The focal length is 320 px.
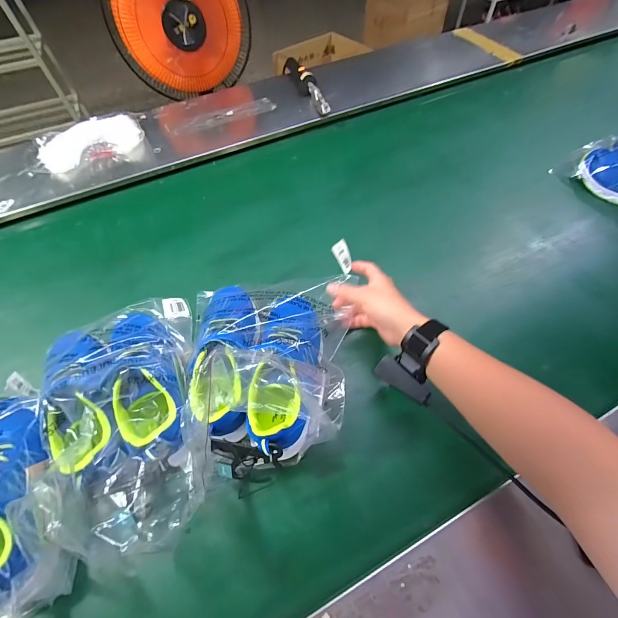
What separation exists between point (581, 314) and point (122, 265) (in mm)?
749

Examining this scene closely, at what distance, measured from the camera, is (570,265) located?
1.809 ft

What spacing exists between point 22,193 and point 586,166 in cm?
111.8

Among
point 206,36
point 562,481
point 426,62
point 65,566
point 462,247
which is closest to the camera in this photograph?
point 562,481

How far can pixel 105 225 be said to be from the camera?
0.622 meters

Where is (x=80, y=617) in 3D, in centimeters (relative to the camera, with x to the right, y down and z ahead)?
(-23.6, 31.8, 32.9)

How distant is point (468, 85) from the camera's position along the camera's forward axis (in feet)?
2.727

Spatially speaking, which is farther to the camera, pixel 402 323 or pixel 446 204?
pixel 446 204

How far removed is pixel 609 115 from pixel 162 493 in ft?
3.807

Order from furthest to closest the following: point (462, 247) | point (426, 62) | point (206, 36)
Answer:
point (426, 62), point (206, 36), point (462, 247)

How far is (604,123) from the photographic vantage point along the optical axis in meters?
0.717

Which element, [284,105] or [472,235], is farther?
[284,105]

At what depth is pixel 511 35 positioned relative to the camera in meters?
0.967

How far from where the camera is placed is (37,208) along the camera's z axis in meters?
0.648

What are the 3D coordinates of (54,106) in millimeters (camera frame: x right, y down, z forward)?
(-1170, -930, 1501)

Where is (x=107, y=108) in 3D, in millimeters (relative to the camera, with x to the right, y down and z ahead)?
(-1341, -1335, 2172)

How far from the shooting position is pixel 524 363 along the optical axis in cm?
47.4

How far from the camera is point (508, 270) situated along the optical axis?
0.551 m

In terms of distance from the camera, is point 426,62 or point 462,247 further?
point 426,62

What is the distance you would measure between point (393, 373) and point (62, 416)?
0.382 meters

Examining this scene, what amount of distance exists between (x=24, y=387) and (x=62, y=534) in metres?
0.192

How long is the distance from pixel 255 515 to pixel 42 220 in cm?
66.5

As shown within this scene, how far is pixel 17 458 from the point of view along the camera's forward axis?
0.361m
